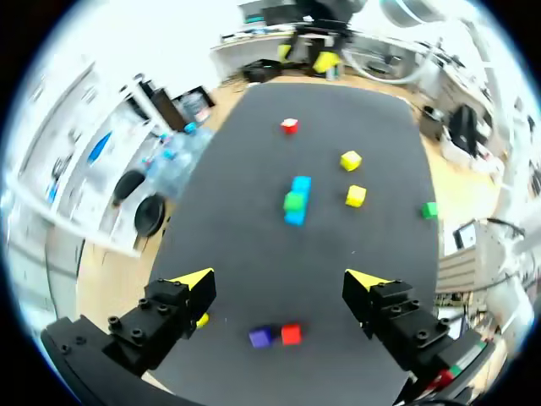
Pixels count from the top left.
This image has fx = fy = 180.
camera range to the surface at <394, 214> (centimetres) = 33.4
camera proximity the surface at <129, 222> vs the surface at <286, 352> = surface at <286, 352>
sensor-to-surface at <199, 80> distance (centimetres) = 177.6
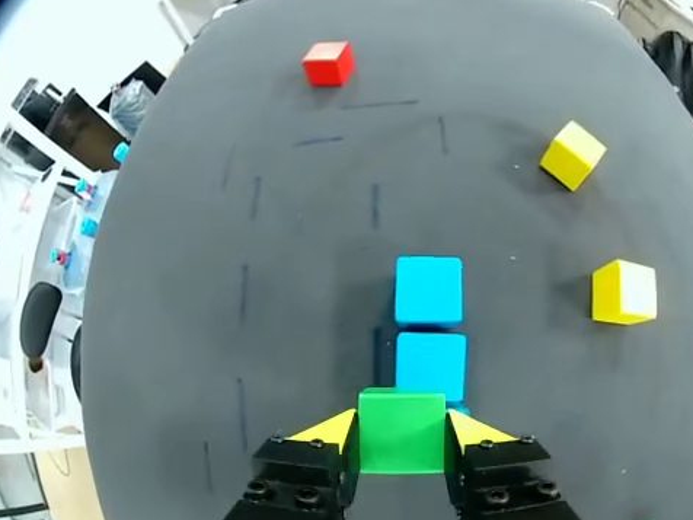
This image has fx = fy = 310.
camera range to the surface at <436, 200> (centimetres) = 17.9
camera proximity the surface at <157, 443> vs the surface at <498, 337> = surface at <498, 337>
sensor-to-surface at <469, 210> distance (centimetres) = 17.2
